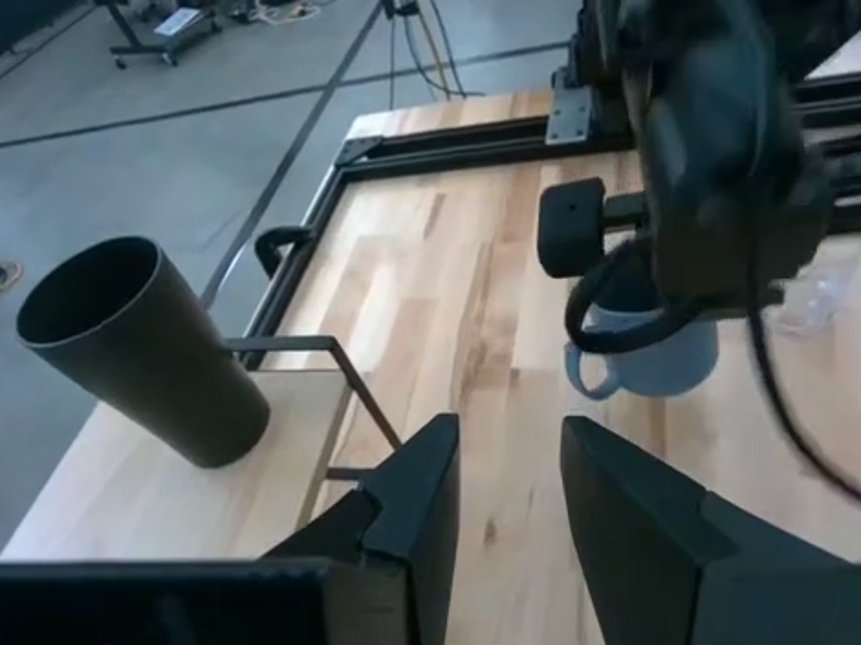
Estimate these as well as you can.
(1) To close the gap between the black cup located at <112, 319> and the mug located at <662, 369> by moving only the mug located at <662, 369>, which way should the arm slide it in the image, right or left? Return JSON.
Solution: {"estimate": "left"}
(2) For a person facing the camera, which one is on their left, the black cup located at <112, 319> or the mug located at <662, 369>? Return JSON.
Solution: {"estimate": "the mug"}
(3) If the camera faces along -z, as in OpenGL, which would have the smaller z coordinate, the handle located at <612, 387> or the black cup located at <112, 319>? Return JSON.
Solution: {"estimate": "the handle"}
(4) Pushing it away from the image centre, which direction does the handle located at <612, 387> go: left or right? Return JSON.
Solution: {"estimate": "right"}
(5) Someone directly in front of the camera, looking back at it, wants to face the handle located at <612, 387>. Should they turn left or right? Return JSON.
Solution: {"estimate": "left"}
